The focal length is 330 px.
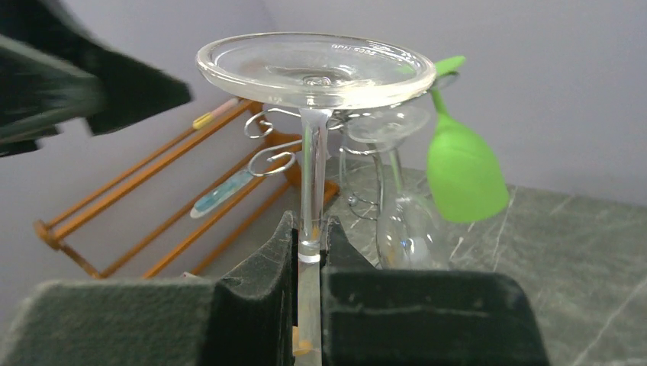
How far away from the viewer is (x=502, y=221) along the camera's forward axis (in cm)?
58.0

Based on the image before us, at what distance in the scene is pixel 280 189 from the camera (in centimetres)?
92.5

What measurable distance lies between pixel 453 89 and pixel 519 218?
25.9cm

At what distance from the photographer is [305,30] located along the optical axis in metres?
0.789

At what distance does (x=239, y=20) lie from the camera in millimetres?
792

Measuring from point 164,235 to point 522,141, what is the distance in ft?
2.409

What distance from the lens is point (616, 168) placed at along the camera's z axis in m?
0.502

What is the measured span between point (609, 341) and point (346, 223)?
0.465 meters

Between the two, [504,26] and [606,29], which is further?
[504,26]

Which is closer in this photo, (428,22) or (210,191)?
(428,22)

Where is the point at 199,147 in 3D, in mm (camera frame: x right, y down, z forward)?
(-299, -78, 759)

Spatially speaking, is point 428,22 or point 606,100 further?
point 428,22

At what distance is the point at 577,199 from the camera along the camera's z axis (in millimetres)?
558

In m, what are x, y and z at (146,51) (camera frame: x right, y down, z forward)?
(-0.375, -0.267, 0.673)

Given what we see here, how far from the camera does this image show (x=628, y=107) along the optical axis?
0.447m

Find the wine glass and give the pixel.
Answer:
(313,69)

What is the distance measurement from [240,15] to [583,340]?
879mm

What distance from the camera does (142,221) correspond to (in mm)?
702
